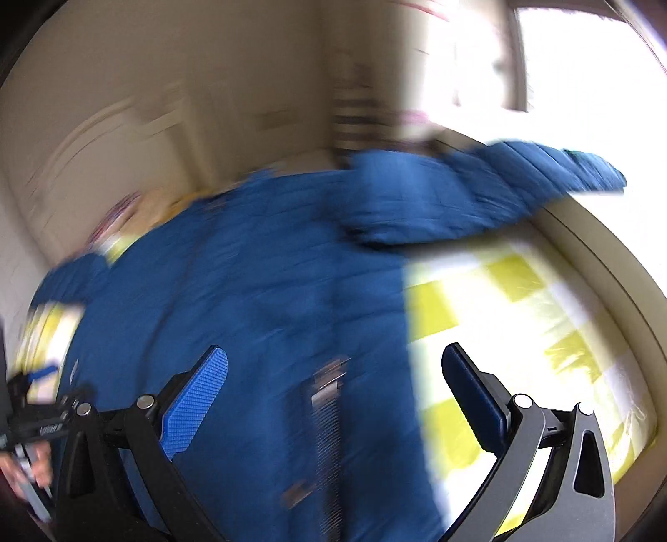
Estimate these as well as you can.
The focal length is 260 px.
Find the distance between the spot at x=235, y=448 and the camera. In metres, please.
approximately 0.121 m
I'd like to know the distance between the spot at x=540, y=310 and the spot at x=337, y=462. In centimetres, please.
approximately 22.7 cm
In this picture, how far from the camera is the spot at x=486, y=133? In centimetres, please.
approximately 35.7 cm
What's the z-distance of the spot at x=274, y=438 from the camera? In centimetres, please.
approximately 12.6 cm
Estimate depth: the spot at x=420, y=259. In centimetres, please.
approximately 26.6 cm
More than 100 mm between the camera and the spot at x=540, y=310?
yep
